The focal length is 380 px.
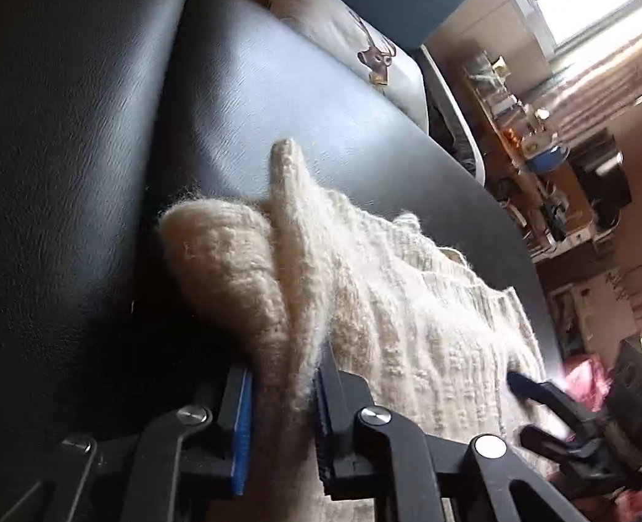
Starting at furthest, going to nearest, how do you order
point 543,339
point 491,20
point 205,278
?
1. point 491,20
2. point 543,339
3. point 205,278

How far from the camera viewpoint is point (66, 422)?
0.358 feet

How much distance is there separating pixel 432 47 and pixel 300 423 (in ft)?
4.984

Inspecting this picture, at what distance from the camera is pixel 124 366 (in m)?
0.137

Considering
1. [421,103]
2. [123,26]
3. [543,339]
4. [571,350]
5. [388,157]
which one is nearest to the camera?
[123,26]

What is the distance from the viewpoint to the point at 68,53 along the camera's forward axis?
159 millimetres

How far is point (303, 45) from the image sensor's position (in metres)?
0.366

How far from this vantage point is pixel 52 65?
0.491 ft

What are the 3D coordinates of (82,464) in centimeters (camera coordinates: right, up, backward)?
(-4.8, -4.4, -6.0)

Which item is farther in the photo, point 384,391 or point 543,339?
point 543,339

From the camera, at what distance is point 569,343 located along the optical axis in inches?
90.72

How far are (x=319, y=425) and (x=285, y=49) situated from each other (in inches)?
13.82

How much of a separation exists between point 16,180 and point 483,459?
0.191 metres

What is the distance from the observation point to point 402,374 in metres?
0.166

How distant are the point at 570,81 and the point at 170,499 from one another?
194.6 centimetres

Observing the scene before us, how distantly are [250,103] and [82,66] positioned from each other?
0.129m

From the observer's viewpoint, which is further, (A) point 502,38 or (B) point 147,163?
(A) point 502,38

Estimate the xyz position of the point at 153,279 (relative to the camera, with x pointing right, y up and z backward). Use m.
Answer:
(-0.075, -0.009, -0.158)

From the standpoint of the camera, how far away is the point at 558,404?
283 mm

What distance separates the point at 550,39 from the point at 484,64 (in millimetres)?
478

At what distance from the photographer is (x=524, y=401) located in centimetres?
29.1

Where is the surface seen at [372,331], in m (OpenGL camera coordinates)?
(0.022, -0.030, -0.160)

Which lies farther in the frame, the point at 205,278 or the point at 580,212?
the point at 580,212
